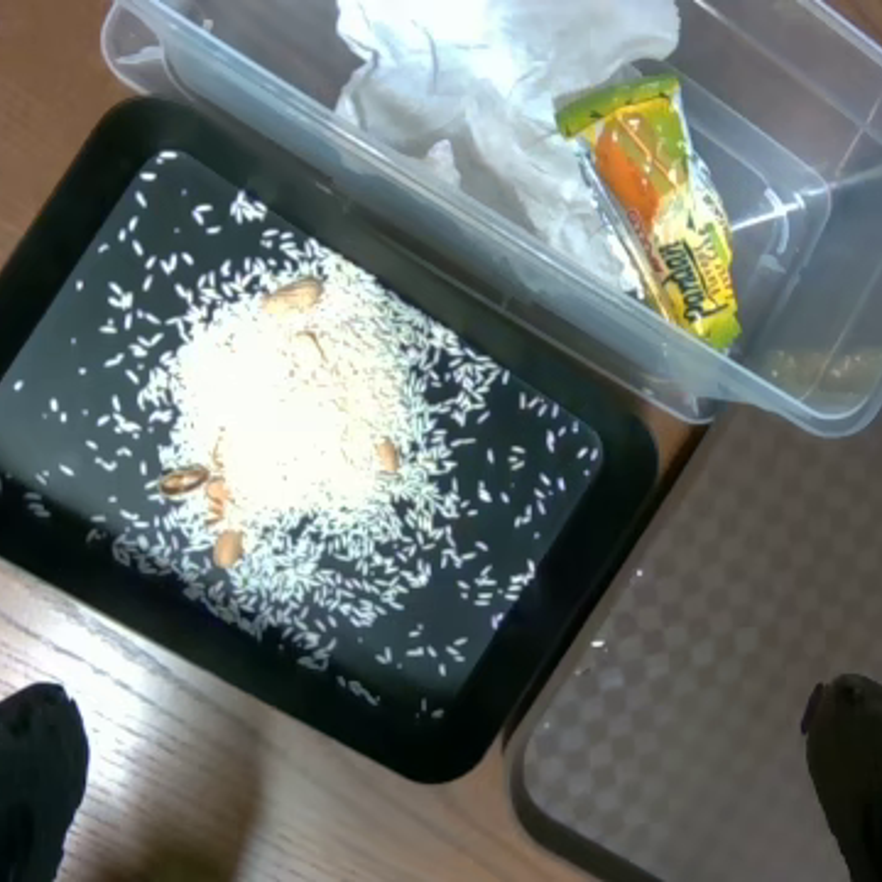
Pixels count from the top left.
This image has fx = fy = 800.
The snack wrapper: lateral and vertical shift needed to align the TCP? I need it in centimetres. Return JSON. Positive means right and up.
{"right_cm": 9.0, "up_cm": 2.5}
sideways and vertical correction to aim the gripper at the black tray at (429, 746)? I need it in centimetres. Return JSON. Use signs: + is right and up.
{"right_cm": -0.4, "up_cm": -21.9}
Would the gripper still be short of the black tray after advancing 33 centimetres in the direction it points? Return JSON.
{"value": false}
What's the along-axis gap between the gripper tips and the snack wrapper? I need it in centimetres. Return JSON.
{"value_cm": 28.6}
